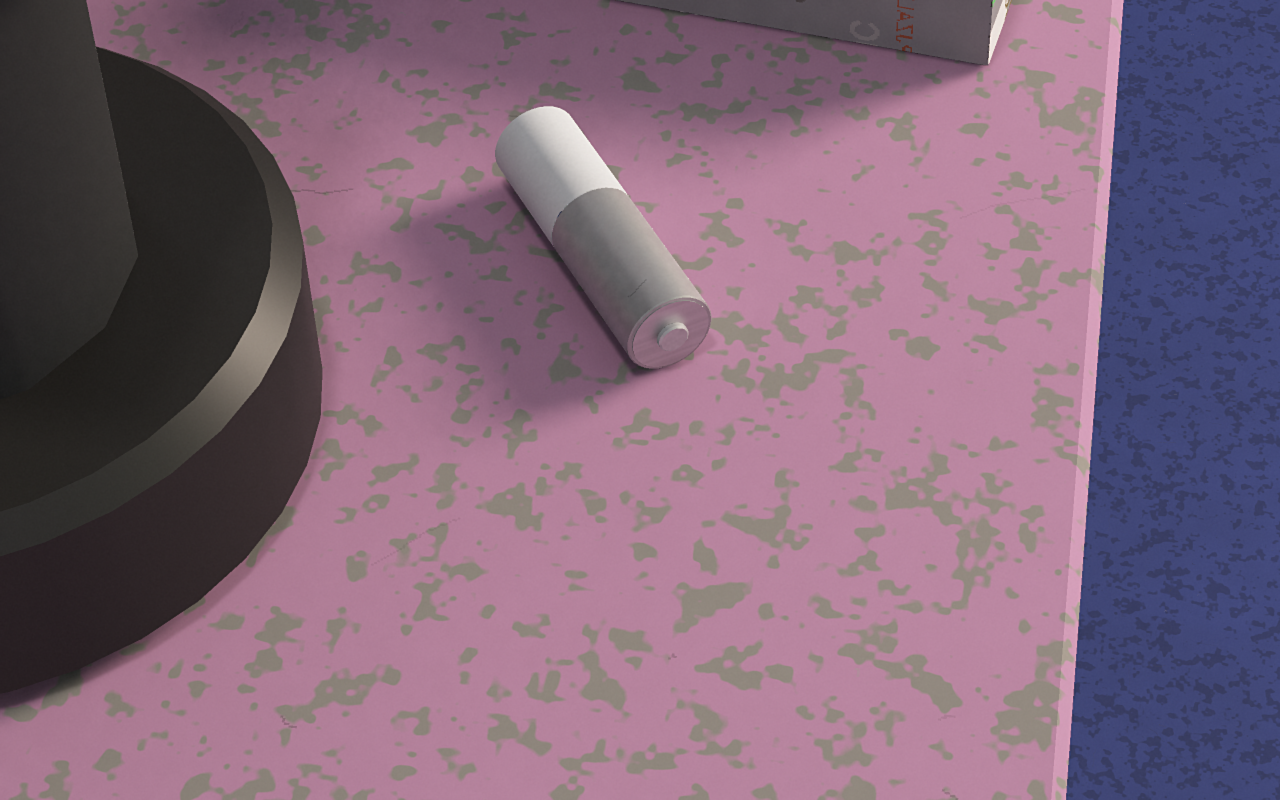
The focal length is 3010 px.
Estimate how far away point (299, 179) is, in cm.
49.4
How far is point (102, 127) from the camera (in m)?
0.411
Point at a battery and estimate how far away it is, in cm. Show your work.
Position in the image: (603, 238)
Edges: (565, 263), (638, 211)
Size in pixels = √((638 − 565)² + (263 − 211)²) = 90 px
True size ≈ 1.4 cm
Distance from the camera = focal length × true size / size in pixels = 3010 × 1.4 / 90 = 46.8 cm
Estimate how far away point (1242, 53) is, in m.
1.829
